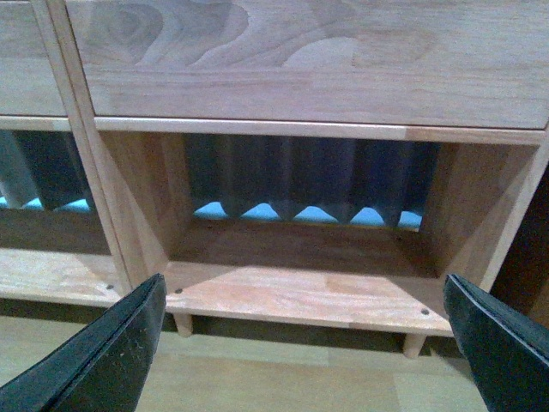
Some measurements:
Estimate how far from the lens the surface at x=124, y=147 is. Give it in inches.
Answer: 19.8 inches.
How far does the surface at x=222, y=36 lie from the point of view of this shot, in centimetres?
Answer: 36.0 centimetres.
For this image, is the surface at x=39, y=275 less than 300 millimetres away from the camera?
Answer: No.
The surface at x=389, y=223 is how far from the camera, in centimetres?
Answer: 85.0 centimetres.
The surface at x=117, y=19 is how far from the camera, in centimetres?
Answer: 36.9 centimetres.
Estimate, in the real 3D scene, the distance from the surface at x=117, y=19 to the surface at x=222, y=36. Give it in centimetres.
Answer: 11.8 centimetres.
